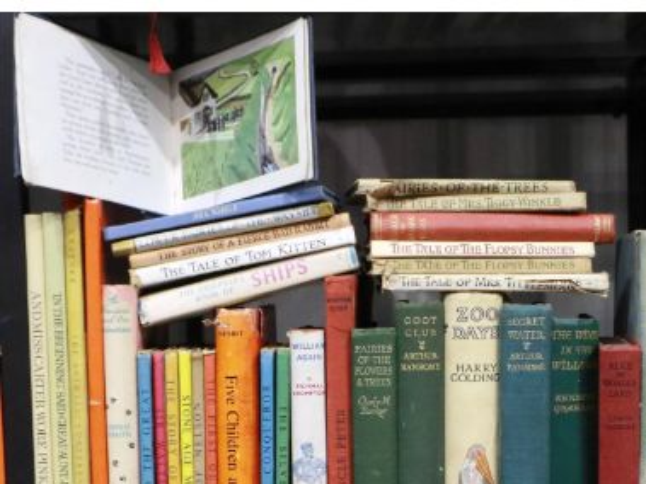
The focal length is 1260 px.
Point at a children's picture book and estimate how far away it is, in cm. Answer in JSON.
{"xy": [162, 120], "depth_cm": 89.1}
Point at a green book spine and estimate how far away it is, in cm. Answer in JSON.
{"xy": [420, 462], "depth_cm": 80.2}
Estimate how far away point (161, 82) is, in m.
0.894
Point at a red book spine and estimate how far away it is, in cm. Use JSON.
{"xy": [341, 445], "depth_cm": 80.5}
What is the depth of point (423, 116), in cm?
106.4
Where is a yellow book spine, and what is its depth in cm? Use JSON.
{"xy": [80, 414], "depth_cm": 80.9}
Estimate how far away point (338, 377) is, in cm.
80.2
